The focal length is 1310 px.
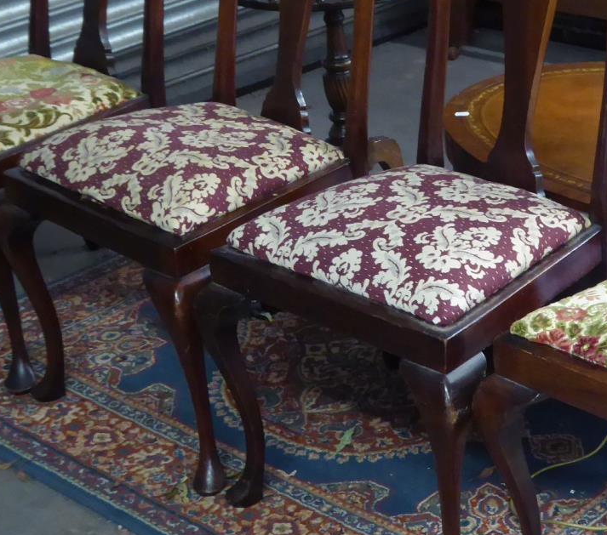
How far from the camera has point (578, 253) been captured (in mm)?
1919

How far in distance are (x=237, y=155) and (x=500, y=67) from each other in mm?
2209

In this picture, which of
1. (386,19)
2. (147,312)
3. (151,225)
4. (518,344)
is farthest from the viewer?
(386,19)

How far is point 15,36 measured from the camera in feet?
11.6

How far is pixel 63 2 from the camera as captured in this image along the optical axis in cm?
364

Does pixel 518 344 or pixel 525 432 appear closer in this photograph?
pixel 518 344

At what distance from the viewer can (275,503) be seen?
2206 mm

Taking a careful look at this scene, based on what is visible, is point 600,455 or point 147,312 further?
point 147,312

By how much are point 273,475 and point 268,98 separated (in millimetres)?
678

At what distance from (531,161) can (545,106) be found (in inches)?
22.3

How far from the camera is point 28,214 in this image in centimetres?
235

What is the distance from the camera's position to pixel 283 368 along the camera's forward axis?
2591 mm

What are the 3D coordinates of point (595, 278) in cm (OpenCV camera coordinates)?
(46, 2, 202)

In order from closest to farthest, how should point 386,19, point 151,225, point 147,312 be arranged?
point 151,225 < point 147,312 < point 386,19

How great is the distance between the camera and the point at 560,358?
1686mm

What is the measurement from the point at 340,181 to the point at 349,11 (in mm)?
2490

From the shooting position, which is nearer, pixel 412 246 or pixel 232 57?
pixel 412 246

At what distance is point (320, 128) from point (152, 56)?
1.21m

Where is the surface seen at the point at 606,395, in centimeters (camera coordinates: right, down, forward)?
(38, 16, 164)

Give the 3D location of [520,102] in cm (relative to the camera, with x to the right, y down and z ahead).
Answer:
(33, -26, 199)

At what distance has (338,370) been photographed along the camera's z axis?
8.43 ft

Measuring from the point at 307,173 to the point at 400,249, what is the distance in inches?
16.9

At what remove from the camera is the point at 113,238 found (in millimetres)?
2169
